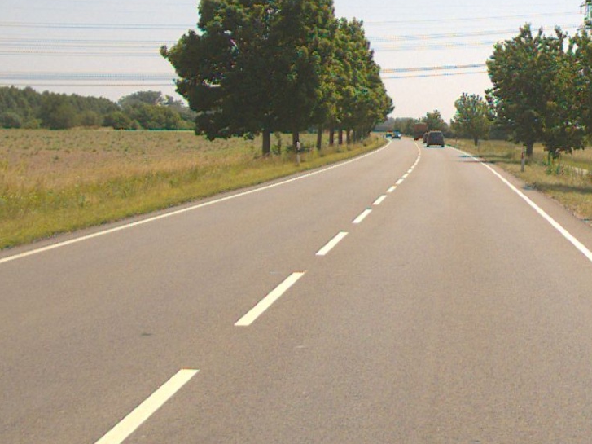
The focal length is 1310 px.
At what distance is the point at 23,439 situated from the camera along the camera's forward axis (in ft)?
22.4

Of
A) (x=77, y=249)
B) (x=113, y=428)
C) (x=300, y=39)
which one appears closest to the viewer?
(x=113, y=428)

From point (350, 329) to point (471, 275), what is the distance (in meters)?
4.11

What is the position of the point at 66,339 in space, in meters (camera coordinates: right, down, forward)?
(-1.64, 0.80, 9.98)

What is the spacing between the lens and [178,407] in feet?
24.8

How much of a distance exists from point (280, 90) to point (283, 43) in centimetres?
332

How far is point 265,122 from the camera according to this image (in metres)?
67.1

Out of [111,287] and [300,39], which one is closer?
[111,287]

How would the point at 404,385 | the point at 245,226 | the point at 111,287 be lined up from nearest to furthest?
1. the point at 404,385
2. the point at 111,287
3. the point at 245,226

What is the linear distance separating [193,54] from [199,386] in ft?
194

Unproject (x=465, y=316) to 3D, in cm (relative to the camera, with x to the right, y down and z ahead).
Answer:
(142, 76, 1107)

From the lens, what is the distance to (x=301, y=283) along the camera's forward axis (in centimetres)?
1351

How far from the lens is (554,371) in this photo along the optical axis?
8455 mm

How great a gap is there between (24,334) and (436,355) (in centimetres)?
323

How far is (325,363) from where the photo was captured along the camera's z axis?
8.94 meters

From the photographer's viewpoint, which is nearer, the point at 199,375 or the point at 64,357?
the point at 199,375

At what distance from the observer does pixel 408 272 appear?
14.6 m

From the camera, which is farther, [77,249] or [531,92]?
[531,92]

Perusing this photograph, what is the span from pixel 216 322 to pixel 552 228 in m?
11.4

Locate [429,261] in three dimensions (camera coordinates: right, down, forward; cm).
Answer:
(158, 44, 1563)

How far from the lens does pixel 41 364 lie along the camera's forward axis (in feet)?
29.4

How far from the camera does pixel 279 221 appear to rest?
75.3ft

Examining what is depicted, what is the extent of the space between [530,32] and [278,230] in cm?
5628
